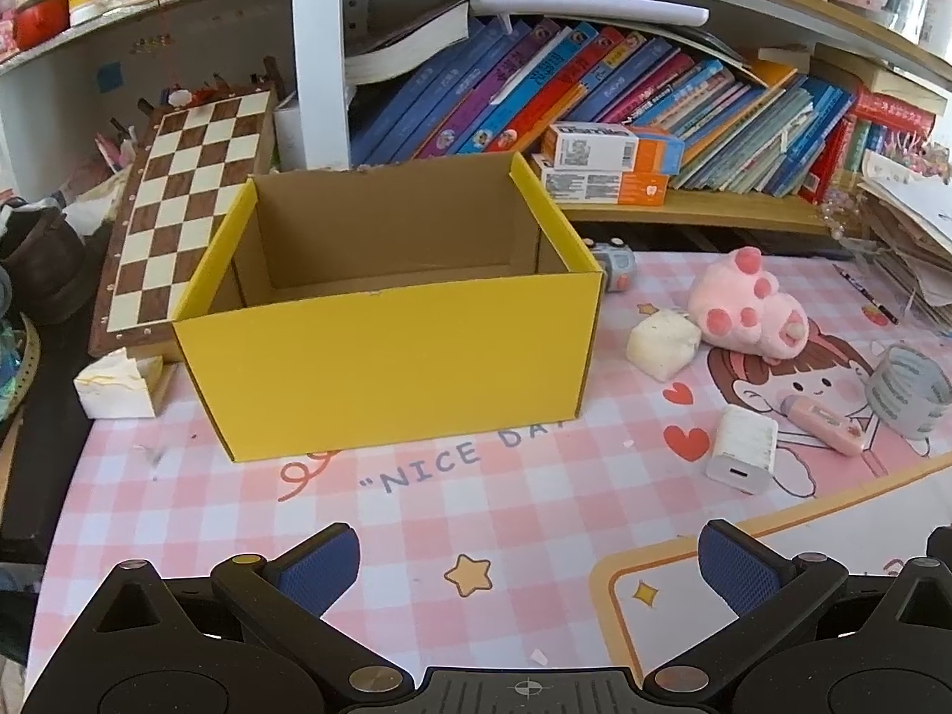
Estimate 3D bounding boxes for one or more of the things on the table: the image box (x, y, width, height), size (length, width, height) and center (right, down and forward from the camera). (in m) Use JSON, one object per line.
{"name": "white charger", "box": [705, 406, 74, 88], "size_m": [0.050, 0.045, 0.027], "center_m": [0.178, 0.062, 0.314]}

